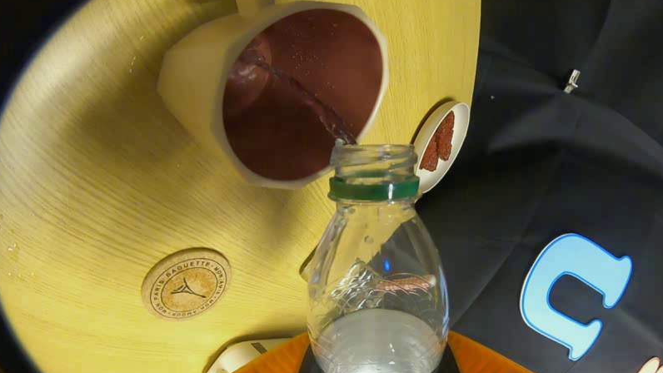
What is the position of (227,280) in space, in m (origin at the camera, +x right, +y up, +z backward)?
(-0.127, -0.120, -0.289)

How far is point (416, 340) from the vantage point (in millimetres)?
82

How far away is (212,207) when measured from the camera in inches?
9.58

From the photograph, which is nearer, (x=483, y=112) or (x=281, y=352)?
(x=281, y=352)

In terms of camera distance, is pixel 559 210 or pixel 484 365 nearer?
pixel 484 365

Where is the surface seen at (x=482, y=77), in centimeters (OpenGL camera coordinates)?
(50.0, 46.7, -78.5)

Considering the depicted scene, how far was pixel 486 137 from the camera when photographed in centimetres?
71.5

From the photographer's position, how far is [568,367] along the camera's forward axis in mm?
305

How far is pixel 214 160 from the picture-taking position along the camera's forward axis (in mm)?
225

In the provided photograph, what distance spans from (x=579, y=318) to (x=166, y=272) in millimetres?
786

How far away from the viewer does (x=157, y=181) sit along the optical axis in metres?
0.186

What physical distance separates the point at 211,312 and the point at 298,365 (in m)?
0.244

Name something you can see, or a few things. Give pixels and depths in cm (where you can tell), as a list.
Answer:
- coaster [186, 284]: 23.6 cm
- table [83, 159]
- cup [283, 88]

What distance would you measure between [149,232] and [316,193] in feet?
0.727

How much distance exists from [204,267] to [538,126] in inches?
37.01

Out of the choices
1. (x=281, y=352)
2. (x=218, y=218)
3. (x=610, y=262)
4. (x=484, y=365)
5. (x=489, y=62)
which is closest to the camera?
(x=484, y=365)

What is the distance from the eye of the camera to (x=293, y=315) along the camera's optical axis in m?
0.455

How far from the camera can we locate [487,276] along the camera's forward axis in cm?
50.7
